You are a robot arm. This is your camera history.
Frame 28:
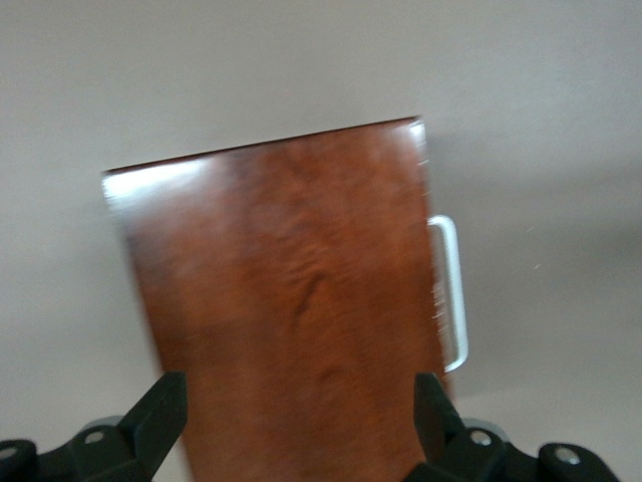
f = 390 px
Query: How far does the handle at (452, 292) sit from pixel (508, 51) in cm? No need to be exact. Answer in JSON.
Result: {"value_cm": 33}
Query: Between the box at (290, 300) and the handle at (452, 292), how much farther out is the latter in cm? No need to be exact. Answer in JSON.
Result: {"value_cm": 23}
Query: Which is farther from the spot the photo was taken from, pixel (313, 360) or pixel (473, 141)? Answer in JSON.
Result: {"value": "pixel (473, 141)"}
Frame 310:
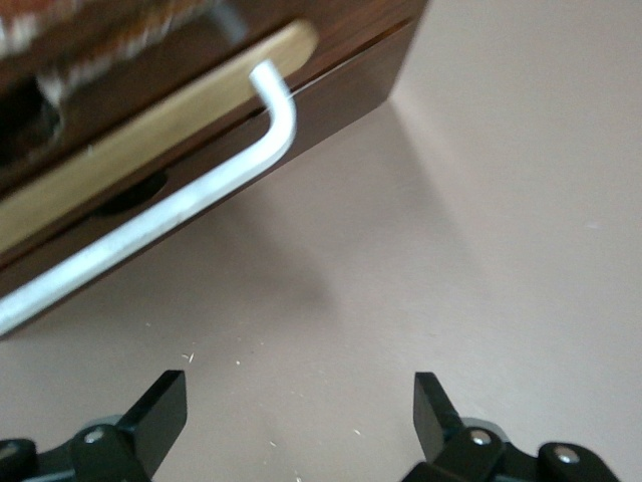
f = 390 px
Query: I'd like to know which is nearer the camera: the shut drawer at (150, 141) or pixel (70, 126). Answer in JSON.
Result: {"value": "pixel (70, 126)"}
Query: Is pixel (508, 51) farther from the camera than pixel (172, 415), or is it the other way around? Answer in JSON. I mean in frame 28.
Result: {"value": "pixel (508, 51)"}
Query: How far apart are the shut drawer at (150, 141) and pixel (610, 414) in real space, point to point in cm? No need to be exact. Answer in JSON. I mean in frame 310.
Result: {"value_cm": 36}
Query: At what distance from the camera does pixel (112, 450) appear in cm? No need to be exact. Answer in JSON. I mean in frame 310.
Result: {"value_cm": 10}
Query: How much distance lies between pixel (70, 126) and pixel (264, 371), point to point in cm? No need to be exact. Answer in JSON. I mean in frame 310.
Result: {"value_cm": 22}
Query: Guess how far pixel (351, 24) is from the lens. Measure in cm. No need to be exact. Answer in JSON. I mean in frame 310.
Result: {"value_cm": 16}
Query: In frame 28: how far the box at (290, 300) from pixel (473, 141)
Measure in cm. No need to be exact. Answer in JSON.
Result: {"value_cm": 35}
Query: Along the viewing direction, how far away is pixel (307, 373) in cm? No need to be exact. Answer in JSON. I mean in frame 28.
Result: {"value_cm": 35}
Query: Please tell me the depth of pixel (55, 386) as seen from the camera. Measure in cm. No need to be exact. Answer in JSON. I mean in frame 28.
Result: {"value_cm": 57}
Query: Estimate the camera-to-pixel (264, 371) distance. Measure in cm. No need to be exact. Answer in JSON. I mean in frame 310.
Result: {"value_cm": 29}
